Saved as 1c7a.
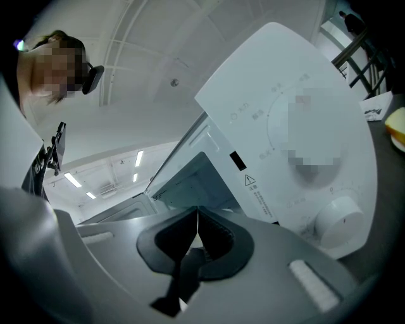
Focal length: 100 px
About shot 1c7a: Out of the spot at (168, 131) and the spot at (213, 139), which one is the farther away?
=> the spot at (168, 131)
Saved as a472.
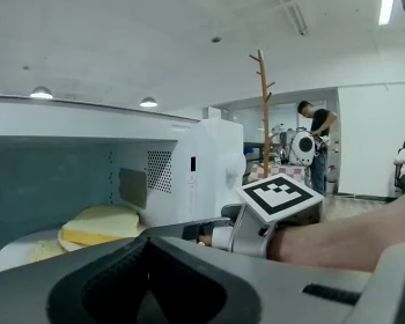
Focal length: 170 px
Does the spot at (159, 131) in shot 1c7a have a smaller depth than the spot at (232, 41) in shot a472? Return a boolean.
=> true
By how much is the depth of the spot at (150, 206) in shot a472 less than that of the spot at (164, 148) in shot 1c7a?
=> 13.7 feet
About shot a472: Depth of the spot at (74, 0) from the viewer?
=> 5.6 feet
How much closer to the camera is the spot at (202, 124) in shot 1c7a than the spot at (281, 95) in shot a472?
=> 13.3 feet
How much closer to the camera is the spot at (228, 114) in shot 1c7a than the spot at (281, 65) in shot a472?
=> 12.3 feet
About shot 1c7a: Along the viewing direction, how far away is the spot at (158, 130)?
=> 7.4 feet
